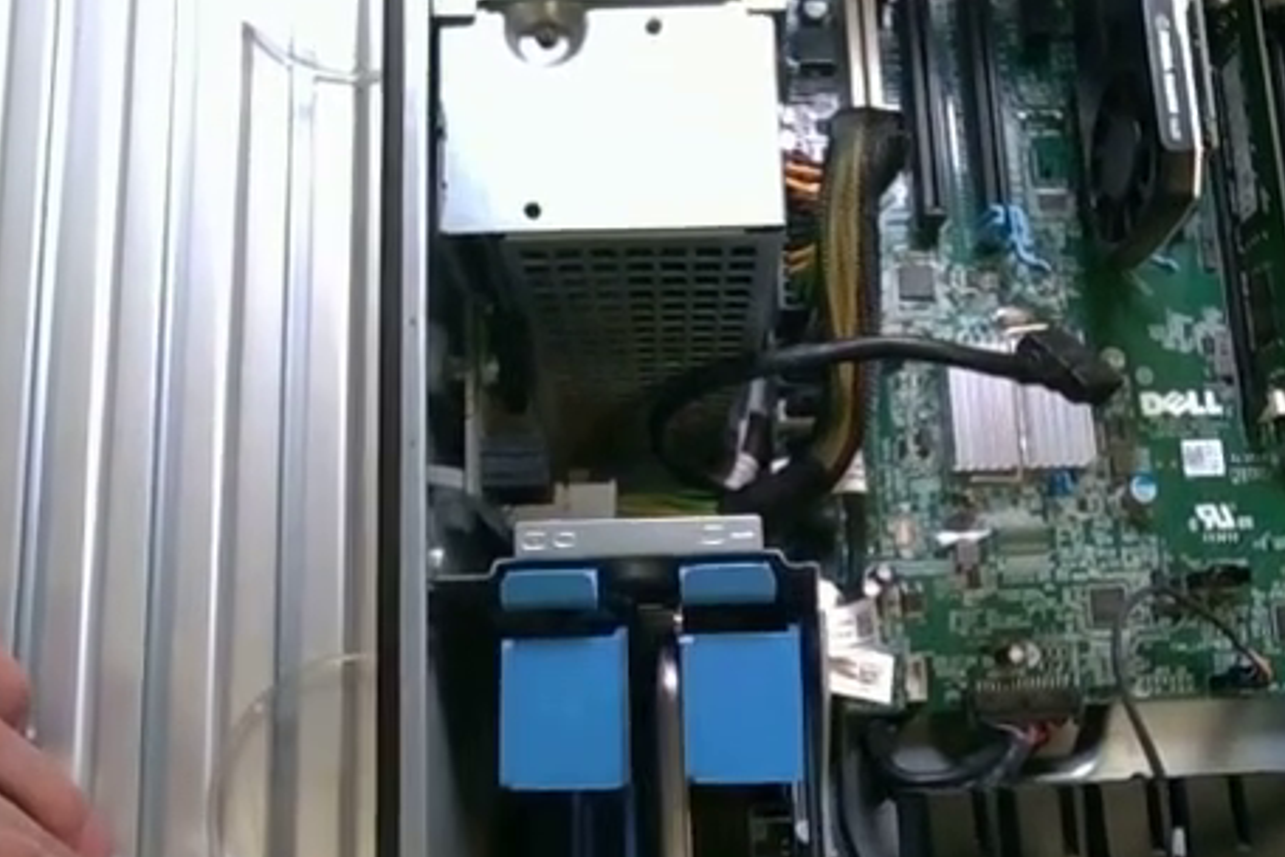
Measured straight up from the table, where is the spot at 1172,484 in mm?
roughly 18 millimeters
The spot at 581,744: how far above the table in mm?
roughly 159 millimeters
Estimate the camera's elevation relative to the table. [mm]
roughly 354 millimeters
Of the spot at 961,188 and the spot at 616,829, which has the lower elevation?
the spot at 961,188
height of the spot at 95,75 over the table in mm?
roughly 0 millimeters
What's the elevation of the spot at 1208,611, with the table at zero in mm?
roughly 31 millimeters
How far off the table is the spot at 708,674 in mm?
roughly 158 millimeters
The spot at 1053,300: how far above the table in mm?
roughly 19 millimeters
